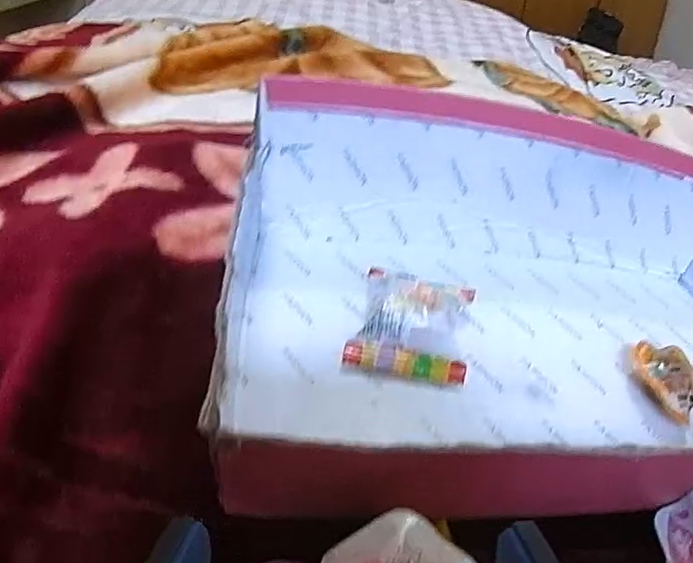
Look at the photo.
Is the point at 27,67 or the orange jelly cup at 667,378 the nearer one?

Of the point at 27,67 and the orange jelly cup at 667,378, the lower depth value goes to the orange jelly cup at 667,378.

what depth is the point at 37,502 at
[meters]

Looking through the camera, the point at 37,502 is about 0.160 meters away.

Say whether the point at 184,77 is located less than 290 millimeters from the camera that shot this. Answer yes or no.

No.

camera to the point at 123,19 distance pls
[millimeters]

In camera coordinates, the point at 123,19 has a depth of 774 millimeters.

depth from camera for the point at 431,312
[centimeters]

From the lens, the point at 431,312 is about 22.7 centimeters away.

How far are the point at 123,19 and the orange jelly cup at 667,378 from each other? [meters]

The vector from the point at 123,19 to the orange jelly cup at 667,378 has a length of 0.881 meters.

